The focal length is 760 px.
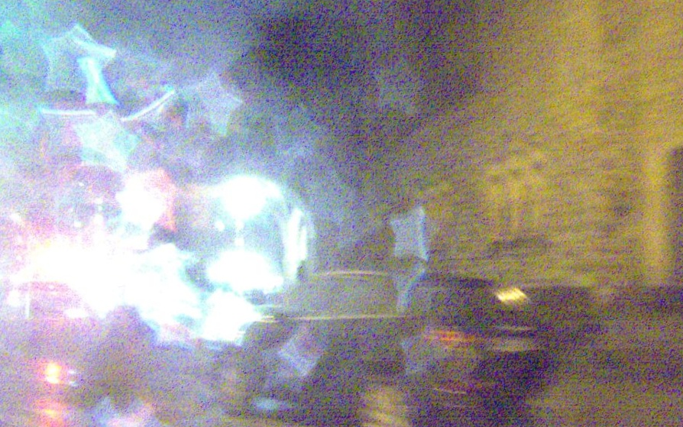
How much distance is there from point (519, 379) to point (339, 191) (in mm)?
22523

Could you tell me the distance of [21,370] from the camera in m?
14.9

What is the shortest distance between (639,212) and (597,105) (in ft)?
6.87

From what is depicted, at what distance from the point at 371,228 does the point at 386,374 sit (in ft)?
69.4

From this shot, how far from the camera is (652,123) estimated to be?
1353cm

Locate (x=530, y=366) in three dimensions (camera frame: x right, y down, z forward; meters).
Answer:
(1.70, 1.33, 6.60)

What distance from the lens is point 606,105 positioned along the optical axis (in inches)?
541

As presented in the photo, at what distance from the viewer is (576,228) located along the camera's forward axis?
14071 mm

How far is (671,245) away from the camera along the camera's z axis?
13.2 meters

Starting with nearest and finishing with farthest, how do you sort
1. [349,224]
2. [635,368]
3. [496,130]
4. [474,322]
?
1. [474,322]
2. [635,368]
3. [496,130]
4. [349,224]

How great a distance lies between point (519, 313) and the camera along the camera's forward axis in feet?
22.1

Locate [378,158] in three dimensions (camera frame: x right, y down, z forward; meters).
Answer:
(1.38, -1.85, 26.83)

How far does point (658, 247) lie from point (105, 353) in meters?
12.2

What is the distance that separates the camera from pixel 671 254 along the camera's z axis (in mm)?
13168

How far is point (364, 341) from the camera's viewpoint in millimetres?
7002

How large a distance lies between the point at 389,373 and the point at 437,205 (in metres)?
14.7

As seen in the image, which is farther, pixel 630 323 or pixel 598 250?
pixel 598 250

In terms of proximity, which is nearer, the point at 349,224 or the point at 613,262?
the point at 613,262

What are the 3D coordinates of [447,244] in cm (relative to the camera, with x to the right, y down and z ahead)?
(300, 84, 2113)

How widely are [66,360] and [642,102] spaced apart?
42.5 feet

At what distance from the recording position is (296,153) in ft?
94.5

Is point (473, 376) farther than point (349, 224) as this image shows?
No

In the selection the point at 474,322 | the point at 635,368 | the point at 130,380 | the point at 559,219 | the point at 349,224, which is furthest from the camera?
the point at 349,224
